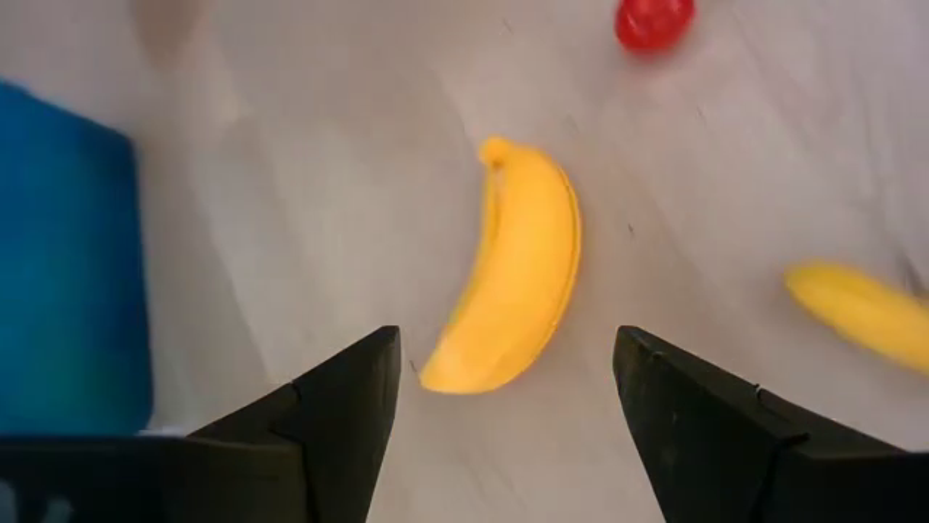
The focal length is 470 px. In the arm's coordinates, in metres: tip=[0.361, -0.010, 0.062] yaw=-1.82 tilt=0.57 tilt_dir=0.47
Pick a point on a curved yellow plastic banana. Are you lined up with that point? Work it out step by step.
Curved yellow plastic banana: at (501, 326)
Going straight down, the gripper lands at: (559, 333)
Offset right in the picture ≈ -0.016 m
Offset up in the picture ≈ 0.003 m
Picture right, in the arm's axes = (cos(yaw), sin(yaw)) = (cos(-1.82), sin(-1.82)) = (-0.247, -0.969)
Picture up, in the arm's axes = (-sin(yaw), cos(yaw)) = (0.969, -0.247)
Move = offset right × picture right + offset up × picture up = -0.016 × (-0.247, -0.969) + 0.003 × (0.969, -0.247) = (0.007, 0.015) m
Target = tip + move = (0.361, -0.010) + (0.007, 0.015) = (0.368, 0.005) m
Length of the move = √(0.007² + 0.015²) = 0.017 m
Lined up (within 0.02 m)? 0.017 < 0.02, so yes
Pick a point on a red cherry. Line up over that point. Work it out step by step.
Red cherry: at (653, 21)
Going straight down, the gripper lands at: (559, 333)
Offset right in the picture ≈ 0.032 m
Offset up in the picture ≈ 0.098 m
Picture right, in the arm's axes = (cos(yaw), sin(yaw)) = (cos(-1.82), sin(-1.82)) = (-0.247, -0.969)
Picture up, in the arm's axes = (-sin(yaw), cos(yaw)) = (0.969, -0.247)
Move = offset right × picture right + offset up × picture up = 0.032 × (-0.247, -0.969) + 0.098 × (0.969, -0.247) = (0.087, -0.055) m
Target = tip + move = (0.361, -0.010) + (0.087, -0.055) = (0.448, -0.065) m
Length of the move = √(0.087² + (-0.055)²) = 0.103 m
Lined up before the move (within 0.02 m)? 0.103 ≥ 0.02, so no
